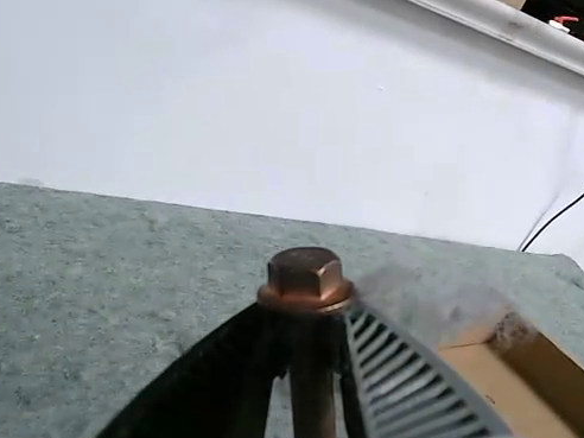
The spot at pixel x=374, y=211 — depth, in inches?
~22.6 in
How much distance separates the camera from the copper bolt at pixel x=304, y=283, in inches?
~4.4 in
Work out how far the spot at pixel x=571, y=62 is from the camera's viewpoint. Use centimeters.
~53.4 cm
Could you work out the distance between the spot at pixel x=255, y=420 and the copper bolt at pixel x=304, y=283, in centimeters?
~2.9 cm
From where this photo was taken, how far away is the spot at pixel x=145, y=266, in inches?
~15.9 in
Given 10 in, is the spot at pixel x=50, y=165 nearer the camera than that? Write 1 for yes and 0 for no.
0
